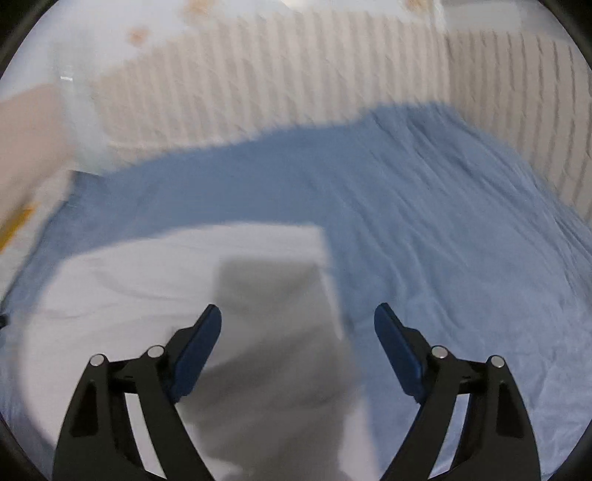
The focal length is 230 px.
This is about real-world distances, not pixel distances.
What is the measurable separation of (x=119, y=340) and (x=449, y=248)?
47.5cm

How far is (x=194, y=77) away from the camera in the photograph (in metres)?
0.71

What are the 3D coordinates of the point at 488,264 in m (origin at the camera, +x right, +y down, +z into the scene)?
(0.303, 0.034, 0.266)

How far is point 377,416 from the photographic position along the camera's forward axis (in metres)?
0.16

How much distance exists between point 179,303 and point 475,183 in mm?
674

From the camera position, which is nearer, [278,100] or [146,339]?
[146,339]

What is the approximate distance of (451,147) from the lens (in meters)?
0.56

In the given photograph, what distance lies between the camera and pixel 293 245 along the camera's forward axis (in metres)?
0.31

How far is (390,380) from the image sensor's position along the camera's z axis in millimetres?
187

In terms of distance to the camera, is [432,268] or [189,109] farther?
[189,109]

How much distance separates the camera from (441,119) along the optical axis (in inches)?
27.07

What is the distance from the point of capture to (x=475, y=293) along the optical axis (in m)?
0.24

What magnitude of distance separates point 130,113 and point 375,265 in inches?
47.02

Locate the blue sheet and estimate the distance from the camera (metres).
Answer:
(444, 229), 0.337 metres

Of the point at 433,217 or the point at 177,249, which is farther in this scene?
the point at 433,217

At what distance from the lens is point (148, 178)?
64.9 centimetres

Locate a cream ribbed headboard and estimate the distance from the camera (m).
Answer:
[296, 85], 0.803 m

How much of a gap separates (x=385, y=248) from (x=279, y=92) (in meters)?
0.84

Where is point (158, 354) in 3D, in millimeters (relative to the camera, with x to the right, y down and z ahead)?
(-51, 41, 65)
